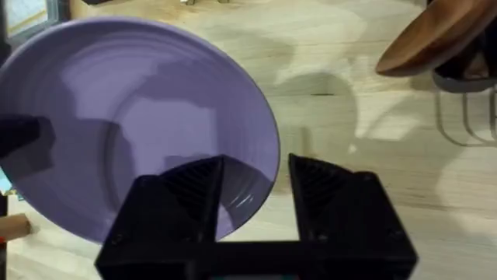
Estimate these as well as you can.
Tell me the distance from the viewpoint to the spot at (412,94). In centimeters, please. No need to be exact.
around 33 cm
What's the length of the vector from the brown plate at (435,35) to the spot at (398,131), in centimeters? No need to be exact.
around 24 cm
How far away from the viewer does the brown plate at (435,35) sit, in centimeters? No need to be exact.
around 13 cm
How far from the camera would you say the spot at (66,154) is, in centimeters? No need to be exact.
around 21 cm
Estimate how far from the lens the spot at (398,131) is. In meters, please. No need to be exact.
around 0.34 m
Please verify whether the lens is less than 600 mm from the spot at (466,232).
yes
